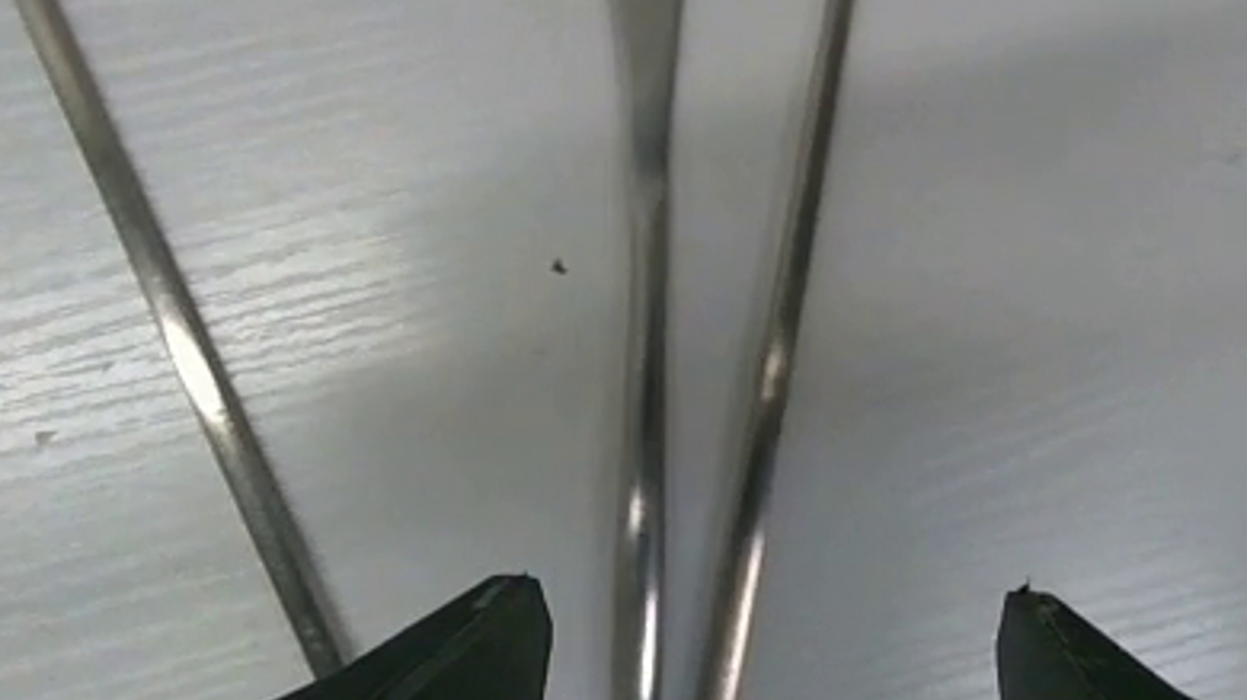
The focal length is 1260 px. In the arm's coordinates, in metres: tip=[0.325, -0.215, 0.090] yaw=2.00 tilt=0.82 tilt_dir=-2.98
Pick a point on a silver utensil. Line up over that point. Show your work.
Silver utensil: at (737, 580)
Spot straight below the gripper: (665, 526)
Offset right in the picture ≈ 0.013 m
Offset up in the picture ≈ -0.010 m
Picture right, in the arm's axes = (cos(yaw), sin(yaw)) = (cos(2.00), sin(2.00)) = (-0.416, 0.909)
Picture up, in the arm's axes = (-sin(yaw), cos(yaw)) = (-0.909, -0.416)
Move = offset right · picture right + offset up · picture up = 0.013 · (-0.416, 0.909) + (-0.010) · (-0.909, -0.416) = (0.004, 0.016) m
Target = tip + move = (0.325, -0.215) + (0.004, 0.016) = (0.329, -0.199) m
Length of the move = √(0.004² + 0.016²) = 0.016 m
Lined up before the move (within 0.02 m)? 0.016 < 0.02, so yes
